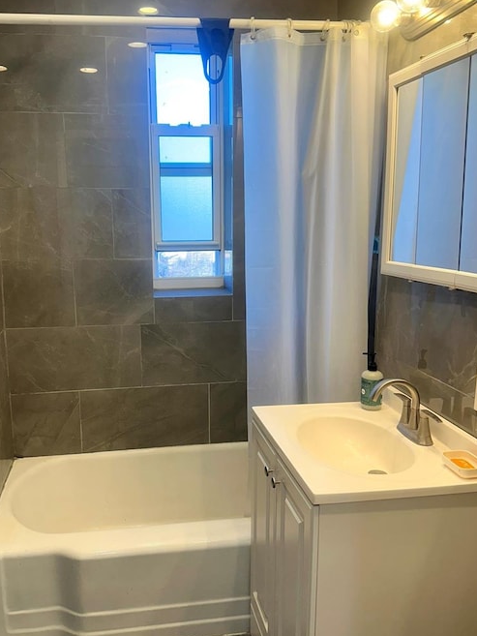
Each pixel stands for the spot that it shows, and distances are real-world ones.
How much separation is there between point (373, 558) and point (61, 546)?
1133mm

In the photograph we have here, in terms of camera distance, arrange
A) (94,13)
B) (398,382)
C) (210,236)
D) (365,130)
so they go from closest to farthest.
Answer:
(398,382) → (365,130) → (94,13) → (210,236)

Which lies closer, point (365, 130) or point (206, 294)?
point (365, 130)

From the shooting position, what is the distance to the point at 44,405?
256 centimetres

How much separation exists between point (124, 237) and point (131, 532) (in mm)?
1241

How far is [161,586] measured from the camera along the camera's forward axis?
1.99 meters

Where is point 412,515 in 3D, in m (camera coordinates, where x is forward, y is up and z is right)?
(1.37, -0.48, 0.42)

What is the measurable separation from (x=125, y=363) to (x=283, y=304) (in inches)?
36.4

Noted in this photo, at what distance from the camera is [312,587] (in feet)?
4.41

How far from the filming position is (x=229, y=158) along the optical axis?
2.61 m

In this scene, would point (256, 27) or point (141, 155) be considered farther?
point (141, 155)

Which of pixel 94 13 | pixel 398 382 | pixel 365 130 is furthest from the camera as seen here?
pixel 94 13

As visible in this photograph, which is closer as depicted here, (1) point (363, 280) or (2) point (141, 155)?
(1) point (363, 280)

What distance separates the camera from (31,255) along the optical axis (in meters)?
2.44

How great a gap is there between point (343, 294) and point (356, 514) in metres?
0.90

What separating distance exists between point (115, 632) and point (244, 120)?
6.08 feet

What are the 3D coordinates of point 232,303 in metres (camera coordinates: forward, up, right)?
(2.65, 0.07, -0.03)

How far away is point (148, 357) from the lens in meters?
2.61

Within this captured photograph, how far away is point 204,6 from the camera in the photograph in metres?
2.41

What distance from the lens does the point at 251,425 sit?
1.99 m

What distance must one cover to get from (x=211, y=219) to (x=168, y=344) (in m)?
0.65

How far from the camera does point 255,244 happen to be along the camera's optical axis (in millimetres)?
2007

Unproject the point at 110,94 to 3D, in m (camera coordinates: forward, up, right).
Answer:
(2.38, 0.95, -0.55)
